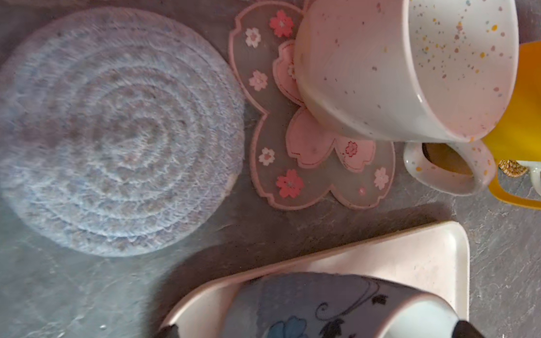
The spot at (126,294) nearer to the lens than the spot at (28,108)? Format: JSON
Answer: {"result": false}
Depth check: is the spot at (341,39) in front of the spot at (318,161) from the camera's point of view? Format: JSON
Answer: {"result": true}
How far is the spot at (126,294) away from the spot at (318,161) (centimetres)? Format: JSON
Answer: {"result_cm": 13}
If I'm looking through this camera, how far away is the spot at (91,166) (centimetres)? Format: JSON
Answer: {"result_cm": 16}
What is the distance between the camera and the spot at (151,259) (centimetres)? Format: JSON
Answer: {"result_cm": 18}
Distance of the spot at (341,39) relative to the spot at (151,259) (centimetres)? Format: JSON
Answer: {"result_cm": 14}
